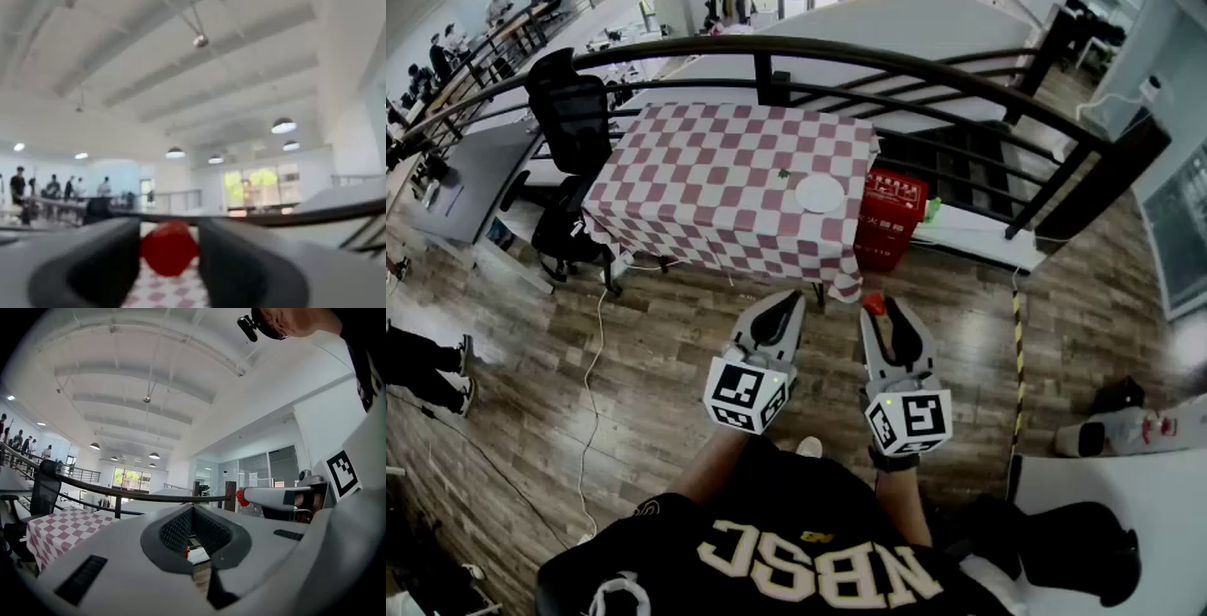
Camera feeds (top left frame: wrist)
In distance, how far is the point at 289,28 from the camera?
9.414ft

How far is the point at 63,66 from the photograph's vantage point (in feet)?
10.471

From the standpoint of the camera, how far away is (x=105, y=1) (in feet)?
6.625

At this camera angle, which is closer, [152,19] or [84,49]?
[152,19]

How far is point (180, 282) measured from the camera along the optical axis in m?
0.877

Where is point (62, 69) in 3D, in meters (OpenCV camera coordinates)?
(-2.779, -1.794, 3.268)

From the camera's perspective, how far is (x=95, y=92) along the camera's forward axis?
4.444m

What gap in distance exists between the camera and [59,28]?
2216 mm

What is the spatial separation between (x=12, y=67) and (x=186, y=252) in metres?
4.528

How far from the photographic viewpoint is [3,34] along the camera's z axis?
1.842m

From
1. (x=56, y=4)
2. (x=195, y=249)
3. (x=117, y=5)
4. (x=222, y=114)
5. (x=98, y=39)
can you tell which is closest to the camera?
(x=195, y=249)

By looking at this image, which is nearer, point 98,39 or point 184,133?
point 98,39

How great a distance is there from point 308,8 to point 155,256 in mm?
4099

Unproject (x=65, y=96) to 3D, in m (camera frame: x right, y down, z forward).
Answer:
(-3.170, -1.379, 3.976)

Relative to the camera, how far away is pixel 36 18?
168.1 cm

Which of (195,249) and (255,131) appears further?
(255,131)

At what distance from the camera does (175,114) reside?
18.867 feet

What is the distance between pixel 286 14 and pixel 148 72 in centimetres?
311.0

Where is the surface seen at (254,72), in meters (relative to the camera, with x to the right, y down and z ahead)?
(1.543, -1.939, 4.357)

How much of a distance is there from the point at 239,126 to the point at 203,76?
2689mm

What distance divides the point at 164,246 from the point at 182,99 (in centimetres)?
555.1

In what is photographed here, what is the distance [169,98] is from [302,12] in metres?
3.825

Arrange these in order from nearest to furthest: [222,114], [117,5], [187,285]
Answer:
[187,285] < [117,5] < [222,114]
